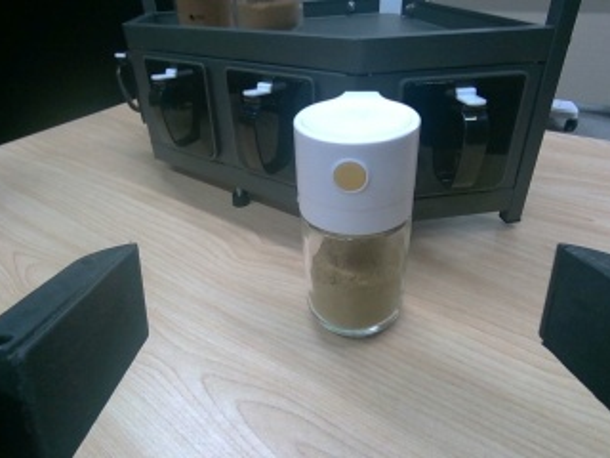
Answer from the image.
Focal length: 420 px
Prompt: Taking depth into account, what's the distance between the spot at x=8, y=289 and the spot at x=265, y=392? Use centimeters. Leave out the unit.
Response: 22.2

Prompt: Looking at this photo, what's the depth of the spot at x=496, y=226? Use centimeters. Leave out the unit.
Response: 34.3

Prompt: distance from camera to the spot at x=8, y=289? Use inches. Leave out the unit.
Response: 12.2

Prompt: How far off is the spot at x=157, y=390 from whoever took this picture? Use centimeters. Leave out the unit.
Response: 22.9

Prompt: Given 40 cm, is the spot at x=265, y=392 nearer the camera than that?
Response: Yep.

